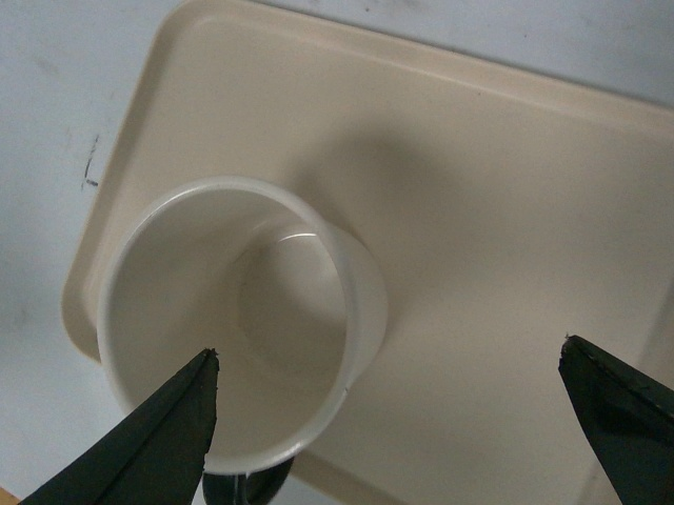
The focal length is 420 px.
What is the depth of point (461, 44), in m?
0.204
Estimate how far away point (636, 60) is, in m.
0.185
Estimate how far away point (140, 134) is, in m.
0.245
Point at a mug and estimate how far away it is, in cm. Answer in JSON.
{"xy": [230, 267], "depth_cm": 21.2}
